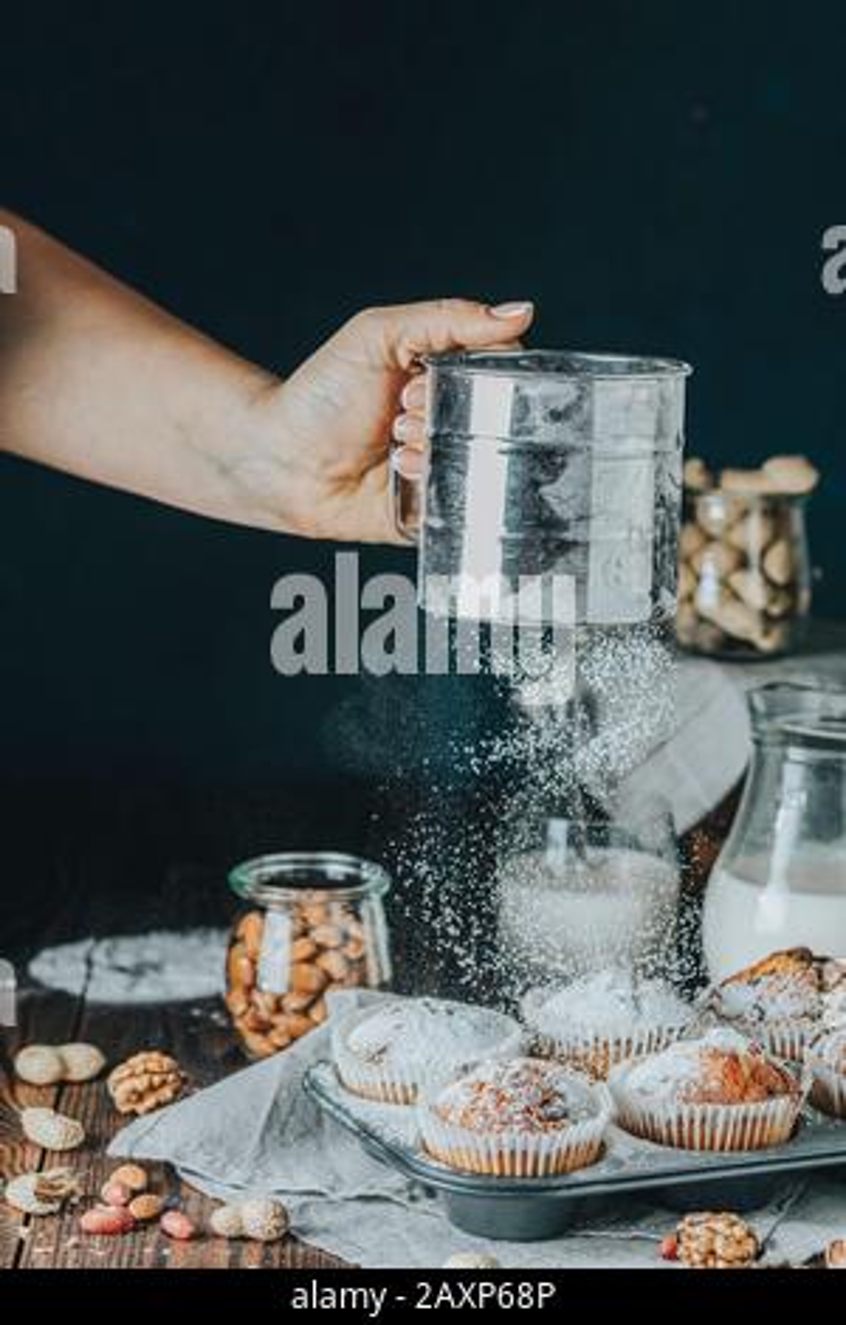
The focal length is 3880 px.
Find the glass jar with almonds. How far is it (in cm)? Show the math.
Location: (303, 943)
Endpoints: (246, 1050), (348, 855)
Size in the image = sqrt((348 - 246)**2 + (1050 - 855)**2) = 220 px
Physical size ~ 9.5 cm
Depth = focal length * physical size / size in the image = 3880 * 9.5 / 220 = 167.5 cm
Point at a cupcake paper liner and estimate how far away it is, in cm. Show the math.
Location: (703, 1120)
Endpoints: (616, 1112), (793, 1129)
Size in the image = sqrt((793 - 616)**2 + (1129 - 1112)**2) = 178 px
Physical size ~ 6.7 cm
Depth = focal length * physical size / size in the image = 3880 * 6.7 / 178 = 146.0 cm
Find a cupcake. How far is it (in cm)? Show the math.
Location: (514, 1117)
Endpoints: (418, 1117), (607, 1120)
Size in the image = sqrt((607 - 418)**2 + (1120 - 1117)**2) = 189 px
Physical size ~ 7.0 cm
Depth = focal length * physical size / size in the image = 3880 * 7.0 / 189 = 143.7 cm
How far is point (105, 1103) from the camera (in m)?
1.610
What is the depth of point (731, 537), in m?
2.242
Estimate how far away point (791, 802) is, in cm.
163.1
